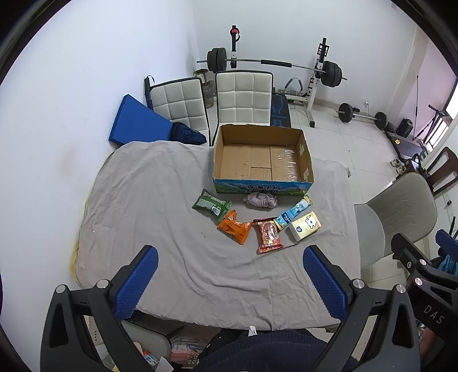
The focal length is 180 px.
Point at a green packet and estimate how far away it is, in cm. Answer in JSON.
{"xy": [211, 205], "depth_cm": 56.8}
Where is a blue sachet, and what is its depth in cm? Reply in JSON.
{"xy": [294, 211], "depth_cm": 56.7}
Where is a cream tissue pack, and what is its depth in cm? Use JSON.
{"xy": [304, 225], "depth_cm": 51.4}
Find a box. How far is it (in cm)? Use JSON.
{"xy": [262, 187], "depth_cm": 56.8}
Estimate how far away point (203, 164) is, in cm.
69.4
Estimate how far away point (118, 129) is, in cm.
73.4
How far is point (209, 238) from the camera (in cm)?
54.9
